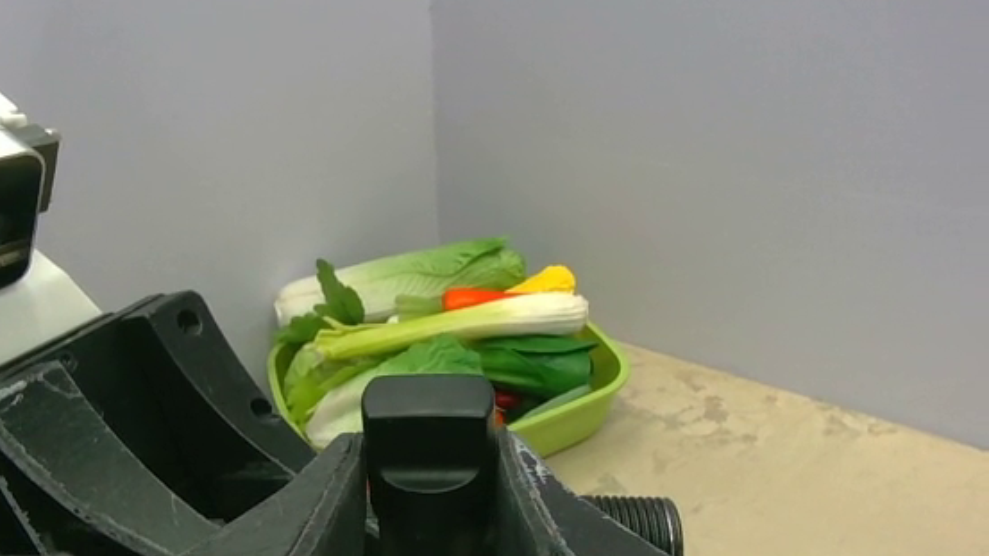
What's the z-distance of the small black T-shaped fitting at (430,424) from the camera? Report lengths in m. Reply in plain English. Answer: Along the camera's viewing axis, the small black T-shaped fitting at (430,424) is 0.129 m out.
